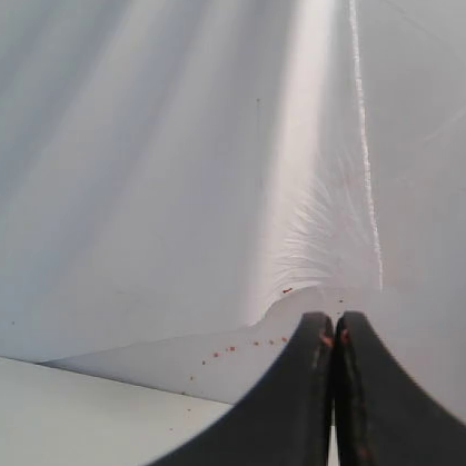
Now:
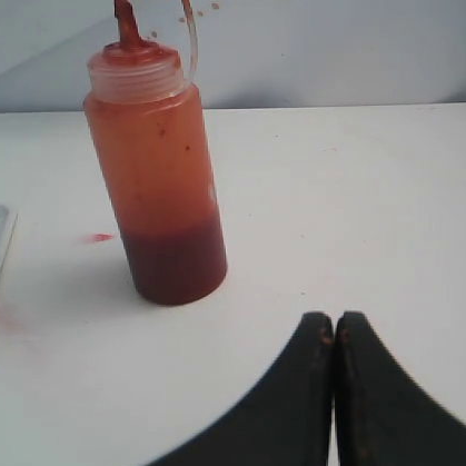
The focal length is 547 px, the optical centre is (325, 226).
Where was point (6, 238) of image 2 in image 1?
out of view
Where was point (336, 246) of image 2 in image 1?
out of view
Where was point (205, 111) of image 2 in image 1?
hidden
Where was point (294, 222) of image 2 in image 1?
out of view
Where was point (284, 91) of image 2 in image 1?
hidden
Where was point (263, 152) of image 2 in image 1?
out of view
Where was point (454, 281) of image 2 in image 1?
out of view
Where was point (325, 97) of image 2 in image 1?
hidden
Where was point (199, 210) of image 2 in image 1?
out of view
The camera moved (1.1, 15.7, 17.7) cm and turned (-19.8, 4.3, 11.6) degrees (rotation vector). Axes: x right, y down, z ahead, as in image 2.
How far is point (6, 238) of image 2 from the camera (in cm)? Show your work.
In image 1: out of view, so can't triangulate
Depth ≈ 46.9 cm
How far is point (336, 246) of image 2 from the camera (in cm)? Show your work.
In image 1: out of view, so can't triangulate
Depth ≈ 45.4 cm
